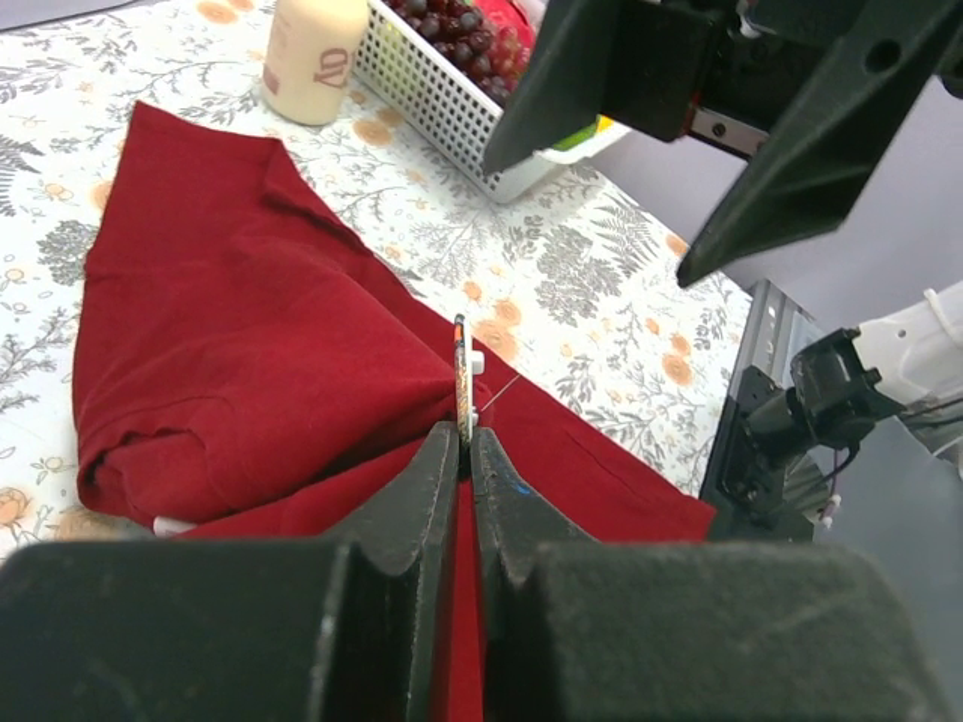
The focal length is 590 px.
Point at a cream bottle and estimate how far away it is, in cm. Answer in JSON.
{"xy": [313, 57], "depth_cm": 51.0}
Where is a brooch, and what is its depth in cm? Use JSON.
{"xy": [462, 373], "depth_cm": 13.9}
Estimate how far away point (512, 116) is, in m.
0.223
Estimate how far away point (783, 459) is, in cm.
59.2
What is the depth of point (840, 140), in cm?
18.8
